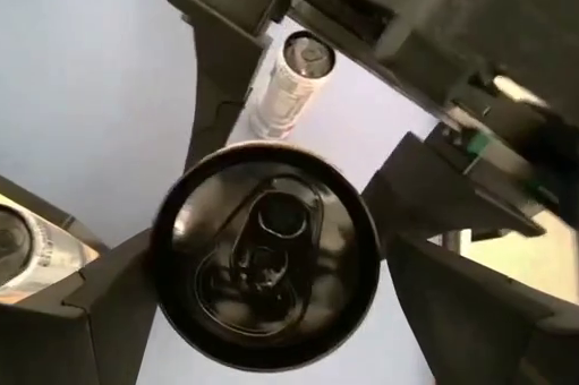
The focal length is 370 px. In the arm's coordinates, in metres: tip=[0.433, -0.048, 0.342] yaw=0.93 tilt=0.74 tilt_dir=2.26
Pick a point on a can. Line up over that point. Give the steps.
Can: at (301, 71)
Where the gripper would land: (288, 242)
Offset right in the picture: about 0.077 m
Offset up in the picture: about 0.203 m
Picture right, in the arm's axes = (cos(yaw), sin(yaw)) = (cos(0.93), sin(0.93)) = (0.598, 0.802)
Picture up, in the arm's axes = (-sin(yaw), cos(yaw)) = (-0.802, 0.598)
Move = offset right * picture right + offset up * picture up = 0.077 * (0.598, 0.802) + 0.203 * (-0.802, 0.598) = (-0.117, 0.183) m
Goal = tip + move = (0.433, -0.048) + (-0.117, 0.183) = (0.316, 0.135) m
Length of the move = sqrt((-0.117)^2 + 0.183^2) = 0.217 m
Lined up to begin with (within 0.02 m)? 0.217 >= 0.02, so no
